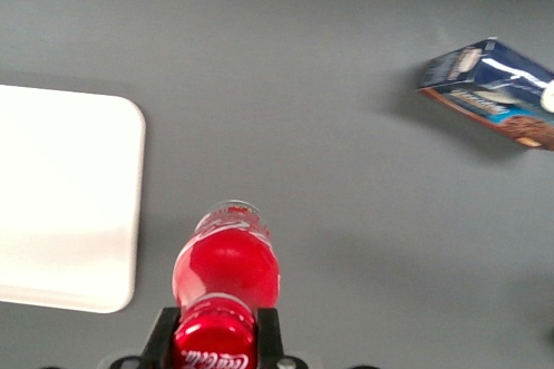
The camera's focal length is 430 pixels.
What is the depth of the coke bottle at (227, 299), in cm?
19.8
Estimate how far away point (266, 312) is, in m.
0.142
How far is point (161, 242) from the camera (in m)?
0.532
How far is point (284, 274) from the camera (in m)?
0.533
